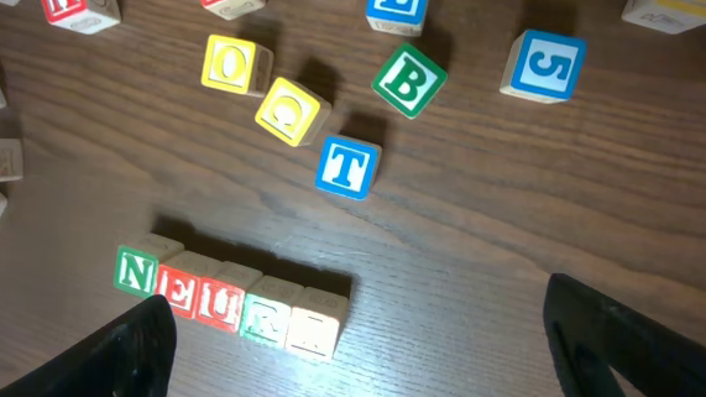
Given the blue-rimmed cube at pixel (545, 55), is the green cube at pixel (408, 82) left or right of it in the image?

left

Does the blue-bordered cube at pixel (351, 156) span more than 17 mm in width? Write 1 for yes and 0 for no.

1

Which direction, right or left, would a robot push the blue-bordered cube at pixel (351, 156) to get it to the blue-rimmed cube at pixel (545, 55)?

right

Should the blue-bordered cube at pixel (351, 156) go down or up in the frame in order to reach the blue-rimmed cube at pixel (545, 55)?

up

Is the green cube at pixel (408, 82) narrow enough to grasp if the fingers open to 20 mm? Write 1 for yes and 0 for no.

0

